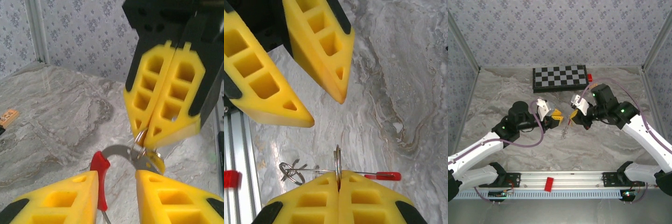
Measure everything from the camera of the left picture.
Could you estimate how far pixel [83, 163] is from the camera? -> approx. 15.9 inches
Could you estimate how far the bench at [56, 107] is from the camera? -> approx. 21.6 inches
Could you estimate how far pixel [31, 193] is from the camera? -> approx. 2.7 inches
Could you estimate how far pixel [44, 164] is from the camera? -> approx. 15.6 inches
Could you estimate how far pixel [23, 8] is from the camera? -> approx. 27.6 inches
